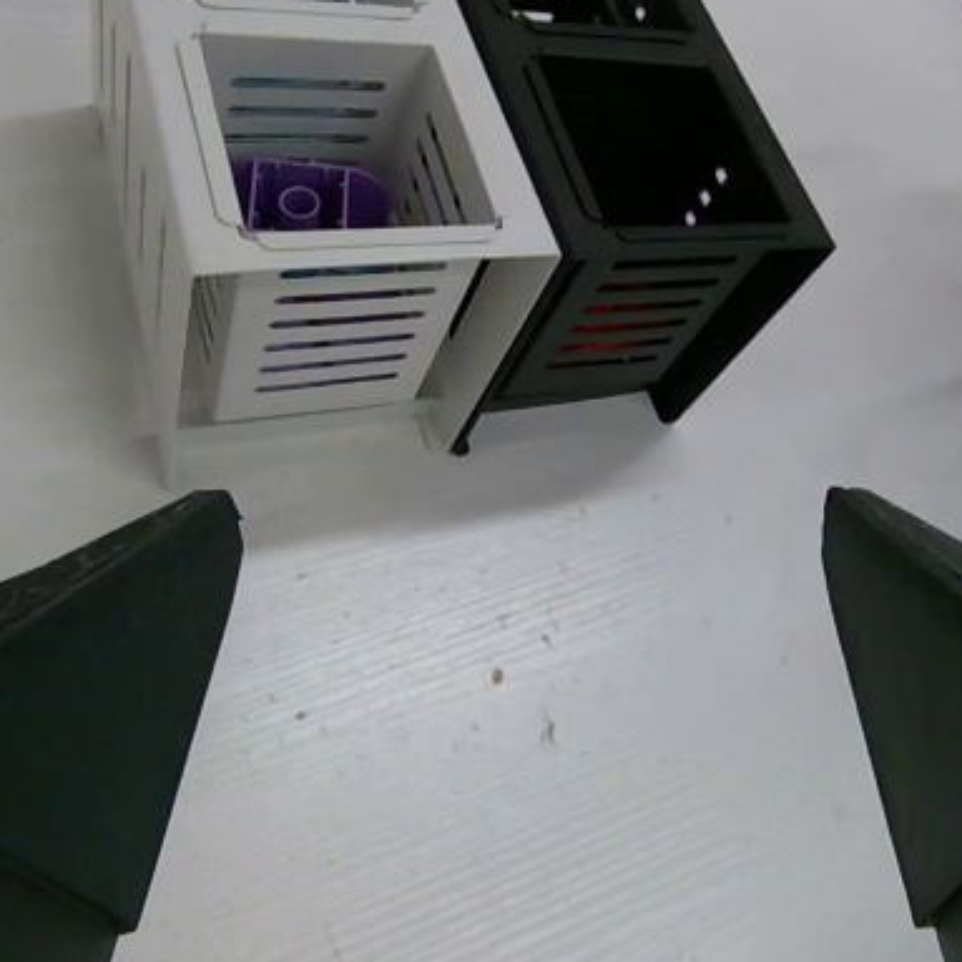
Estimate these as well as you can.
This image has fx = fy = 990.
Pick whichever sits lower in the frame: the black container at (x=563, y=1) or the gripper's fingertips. In the frame, the gripper's fingertips appear lower than the black container at (x=563, y=1).
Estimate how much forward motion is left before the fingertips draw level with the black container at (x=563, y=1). Estimated 33.4 centimetres.
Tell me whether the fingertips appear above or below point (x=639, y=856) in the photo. The fingertips appear above point (x=639, y=856) in the photo.
